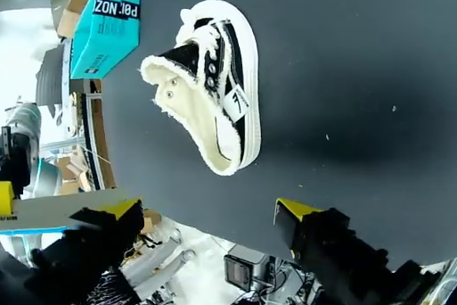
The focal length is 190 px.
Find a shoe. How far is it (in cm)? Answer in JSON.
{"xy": [212, 89], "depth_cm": 19.5}
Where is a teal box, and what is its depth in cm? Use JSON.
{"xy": [107, 27], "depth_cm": 37.8}
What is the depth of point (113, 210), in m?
0.08
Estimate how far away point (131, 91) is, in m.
0.51
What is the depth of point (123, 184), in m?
0.64
